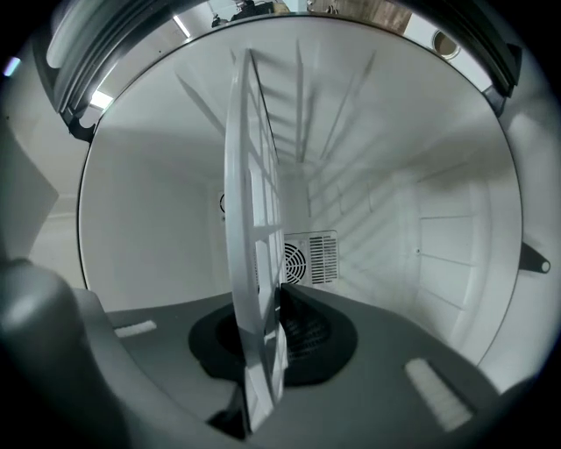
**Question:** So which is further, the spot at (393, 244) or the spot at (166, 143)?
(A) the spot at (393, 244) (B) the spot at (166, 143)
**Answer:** (A) the spot at (393, 244)

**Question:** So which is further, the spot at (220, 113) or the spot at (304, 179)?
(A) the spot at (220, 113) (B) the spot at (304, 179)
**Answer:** (B) the spot at (304, 179)

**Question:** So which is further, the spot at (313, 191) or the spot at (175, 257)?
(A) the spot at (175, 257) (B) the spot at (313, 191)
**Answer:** (B) the spot at (313, 191)

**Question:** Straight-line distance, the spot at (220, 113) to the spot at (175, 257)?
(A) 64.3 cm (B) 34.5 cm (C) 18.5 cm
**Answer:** (C) 18.5 cm

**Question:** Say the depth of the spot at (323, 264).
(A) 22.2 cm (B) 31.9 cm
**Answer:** (A) 22.2 cm

